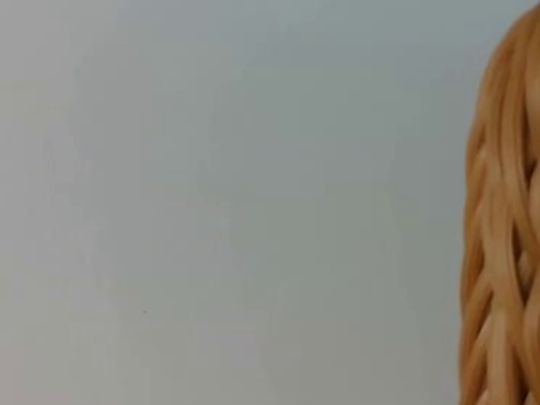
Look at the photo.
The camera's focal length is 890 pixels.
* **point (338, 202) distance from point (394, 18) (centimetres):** 7
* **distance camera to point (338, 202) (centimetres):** 28
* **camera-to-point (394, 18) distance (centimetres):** 30
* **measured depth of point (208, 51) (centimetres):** 28
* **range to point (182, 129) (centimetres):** 27
